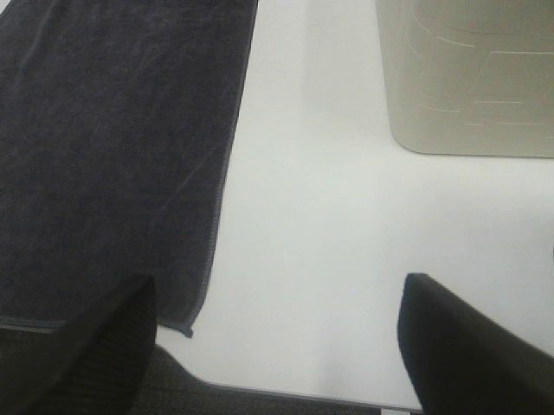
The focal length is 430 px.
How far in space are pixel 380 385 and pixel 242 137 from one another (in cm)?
24.8

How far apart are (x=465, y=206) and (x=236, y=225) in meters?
0.201

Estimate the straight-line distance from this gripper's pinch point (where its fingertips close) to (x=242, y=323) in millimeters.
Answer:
221

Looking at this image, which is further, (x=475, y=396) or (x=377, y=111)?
(x=377, y=111)

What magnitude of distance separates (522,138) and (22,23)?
21.94 inches

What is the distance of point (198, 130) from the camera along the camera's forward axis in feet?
1.413

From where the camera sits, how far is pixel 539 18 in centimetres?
27.7

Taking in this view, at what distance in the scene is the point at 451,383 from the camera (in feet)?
0.302

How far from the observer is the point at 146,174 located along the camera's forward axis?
40.3cm

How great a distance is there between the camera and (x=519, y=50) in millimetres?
299

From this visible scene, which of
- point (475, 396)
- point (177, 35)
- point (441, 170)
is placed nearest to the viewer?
point (475, 396)

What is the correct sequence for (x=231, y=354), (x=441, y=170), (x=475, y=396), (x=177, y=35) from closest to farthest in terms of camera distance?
(x=475, y=396)
(x=231, y=354)
(x=441, y=170)
(x=177, y=35)

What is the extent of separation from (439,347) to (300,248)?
0.266 meters

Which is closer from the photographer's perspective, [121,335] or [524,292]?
[121,335]

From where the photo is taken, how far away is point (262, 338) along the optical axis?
1.061 feet

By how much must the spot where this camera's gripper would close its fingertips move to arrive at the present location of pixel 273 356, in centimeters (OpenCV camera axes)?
(-0.3, 8.8, 19.6)

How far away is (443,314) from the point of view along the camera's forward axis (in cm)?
9.5

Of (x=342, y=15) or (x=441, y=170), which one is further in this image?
(x=342, y=15)

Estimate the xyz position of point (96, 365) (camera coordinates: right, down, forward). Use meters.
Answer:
(-0.035, 0.034, 0.085)

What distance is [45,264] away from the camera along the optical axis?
0.356 m

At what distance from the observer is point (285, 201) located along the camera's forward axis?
1.269 feet

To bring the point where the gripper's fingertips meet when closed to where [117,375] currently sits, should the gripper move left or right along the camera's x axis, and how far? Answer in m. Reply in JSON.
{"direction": "left", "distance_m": 0.035}

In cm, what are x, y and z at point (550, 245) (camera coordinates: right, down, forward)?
(22.5, 4.4, 36.0)

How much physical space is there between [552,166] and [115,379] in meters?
0.428

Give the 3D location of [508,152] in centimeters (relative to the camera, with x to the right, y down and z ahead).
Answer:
(21.2, -3.7, 40.0)

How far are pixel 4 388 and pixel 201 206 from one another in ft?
1.045

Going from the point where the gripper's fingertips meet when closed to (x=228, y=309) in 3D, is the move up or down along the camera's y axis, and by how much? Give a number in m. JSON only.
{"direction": "down", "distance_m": 0.059}
